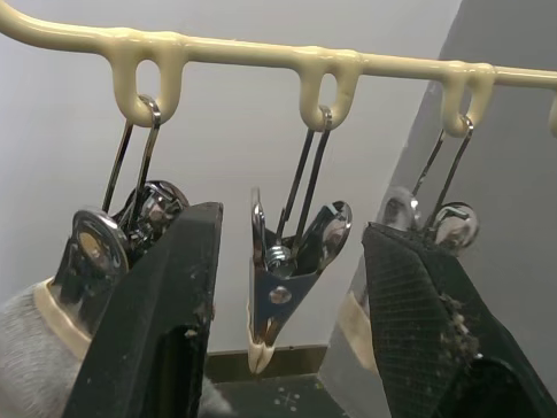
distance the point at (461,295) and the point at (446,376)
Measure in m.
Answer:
Just about 0.013 meters.
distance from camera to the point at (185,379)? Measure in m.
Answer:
It's roughly 0.067 meters from the lens.
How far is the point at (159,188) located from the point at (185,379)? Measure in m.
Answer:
roughly 0.078 meters
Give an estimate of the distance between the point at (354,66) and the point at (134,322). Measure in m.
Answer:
The distance is about 0.128 meters.
